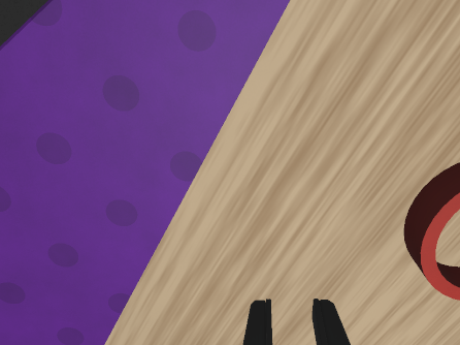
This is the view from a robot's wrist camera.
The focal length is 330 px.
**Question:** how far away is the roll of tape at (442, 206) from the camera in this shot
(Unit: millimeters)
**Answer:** 188 mm.

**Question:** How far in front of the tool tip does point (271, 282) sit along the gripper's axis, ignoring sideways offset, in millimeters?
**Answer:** 100 mm.

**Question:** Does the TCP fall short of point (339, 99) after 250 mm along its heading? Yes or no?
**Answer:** No.

